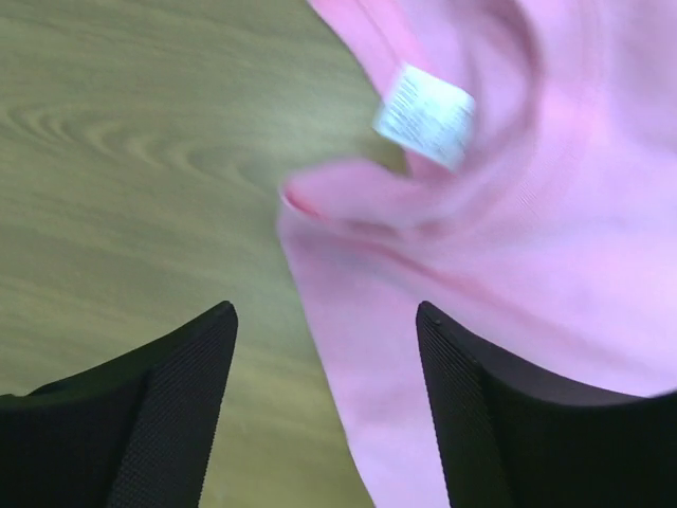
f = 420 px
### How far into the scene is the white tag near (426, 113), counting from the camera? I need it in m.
0.18 meters

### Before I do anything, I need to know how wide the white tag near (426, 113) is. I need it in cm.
4 centimeters

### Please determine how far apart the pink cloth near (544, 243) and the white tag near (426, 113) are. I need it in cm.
8 centimeters

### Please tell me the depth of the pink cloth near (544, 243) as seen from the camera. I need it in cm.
19 centimeters

